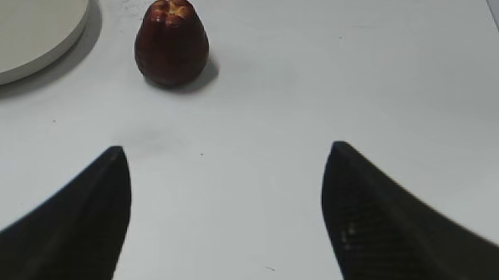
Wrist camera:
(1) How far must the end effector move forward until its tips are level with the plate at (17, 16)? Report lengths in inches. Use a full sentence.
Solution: The gripper's remaining advance to be level with the plate at (17, 16) is 13.8 in.
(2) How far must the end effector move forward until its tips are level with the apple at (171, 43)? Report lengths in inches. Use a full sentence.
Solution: The gripper's remaining advance to be level with the apple at (171, 43) is 9.5 in.
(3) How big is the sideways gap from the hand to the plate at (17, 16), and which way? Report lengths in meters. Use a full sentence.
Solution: The left-right offset of the plate at (17, 16) with respect to the end effector is 0.224 m left.
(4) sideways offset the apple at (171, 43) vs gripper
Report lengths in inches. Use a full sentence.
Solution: The TCP must translate sideways to align with the apple at (171, 43), by 1.8 in left.
